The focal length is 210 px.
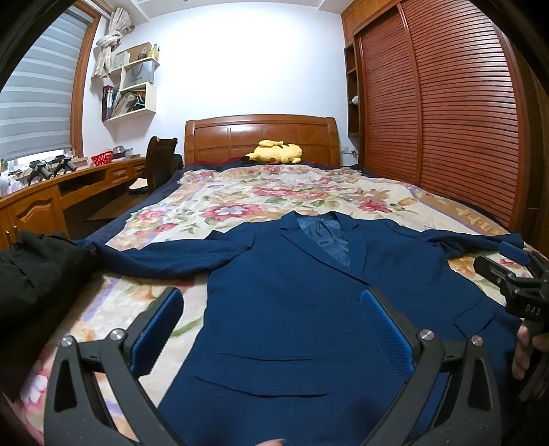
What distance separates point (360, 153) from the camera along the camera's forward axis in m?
1.659

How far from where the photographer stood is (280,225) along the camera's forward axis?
1.847 feet

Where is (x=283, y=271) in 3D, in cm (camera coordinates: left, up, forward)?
(-1.8, -7.5, 35.2)

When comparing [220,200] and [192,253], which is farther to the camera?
[220,200]

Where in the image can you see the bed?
[240, 192]

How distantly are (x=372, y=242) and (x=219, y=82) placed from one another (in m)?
2.039

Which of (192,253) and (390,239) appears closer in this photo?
(192,253)

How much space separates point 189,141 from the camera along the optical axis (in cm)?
174.8

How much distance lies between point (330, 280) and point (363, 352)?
0.157 m

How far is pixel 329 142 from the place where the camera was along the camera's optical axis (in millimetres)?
1910

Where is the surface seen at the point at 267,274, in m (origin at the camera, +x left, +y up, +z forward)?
(0.009, -0.073, 0.326)

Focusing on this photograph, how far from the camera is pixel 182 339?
22.7 centimetres

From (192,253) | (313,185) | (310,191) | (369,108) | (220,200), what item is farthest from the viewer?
(369,108)

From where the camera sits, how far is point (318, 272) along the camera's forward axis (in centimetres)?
36.2

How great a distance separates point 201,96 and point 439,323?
2.242 metres

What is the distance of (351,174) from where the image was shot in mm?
1466

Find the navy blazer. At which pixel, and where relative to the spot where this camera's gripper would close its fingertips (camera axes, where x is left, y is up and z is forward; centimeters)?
(292, 309), offset (-2.6, -7.5, 13.9)

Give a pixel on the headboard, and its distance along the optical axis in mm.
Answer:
[261, 137], 1819 mm

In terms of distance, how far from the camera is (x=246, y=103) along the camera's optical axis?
1.776 meters

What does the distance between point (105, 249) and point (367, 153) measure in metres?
1.858
